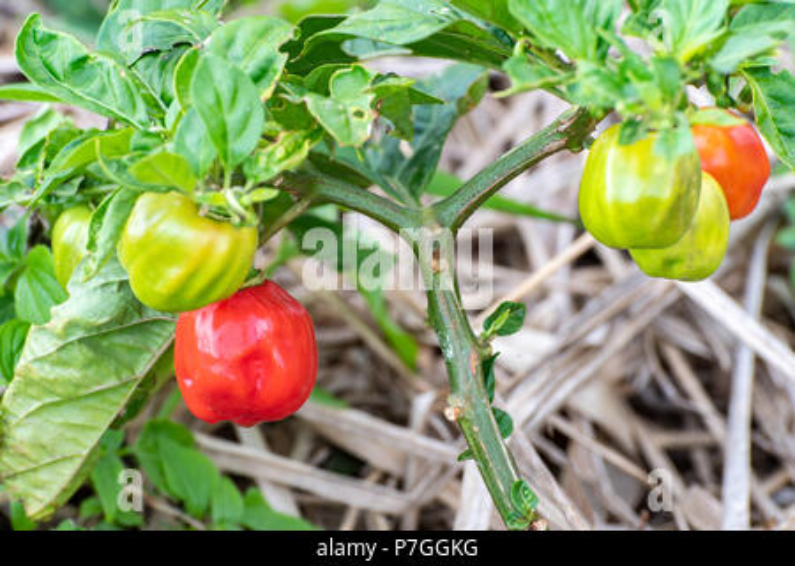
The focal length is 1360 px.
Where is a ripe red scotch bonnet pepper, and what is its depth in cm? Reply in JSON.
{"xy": [246, 356], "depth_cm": 44.7}
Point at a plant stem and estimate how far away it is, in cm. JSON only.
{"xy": [469, 384], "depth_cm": 44.0}
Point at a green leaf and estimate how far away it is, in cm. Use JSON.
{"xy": [78, 75], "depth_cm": 44.3}
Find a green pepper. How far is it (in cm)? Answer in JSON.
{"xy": [182, 253], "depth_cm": 40.2}
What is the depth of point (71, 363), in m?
0.49
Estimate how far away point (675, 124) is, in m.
0.38
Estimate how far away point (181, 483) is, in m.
0.56
